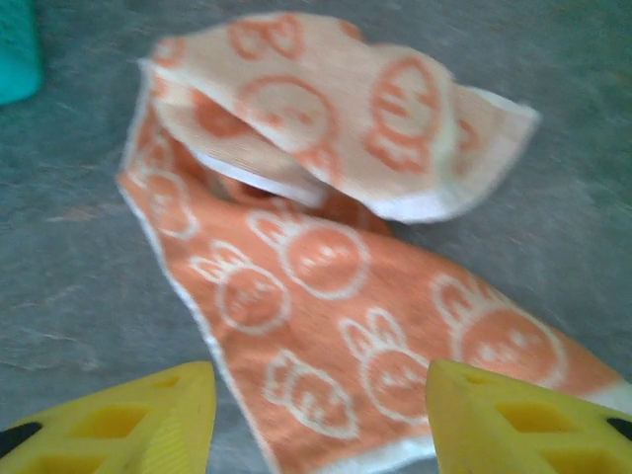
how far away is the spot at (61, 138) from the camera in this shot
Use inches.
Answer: approximately 10.3 in
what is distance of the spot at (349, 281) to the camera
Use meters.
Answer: approximately 0.199 m
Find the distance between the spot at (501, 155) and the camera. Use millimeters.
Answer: approximately 211 mm
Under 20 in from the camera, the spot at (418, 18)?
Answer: yes
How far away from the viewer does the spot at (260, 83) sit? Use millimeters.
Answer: approximately 187 mm
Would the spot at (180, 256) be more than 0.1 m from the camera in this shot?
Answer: yes
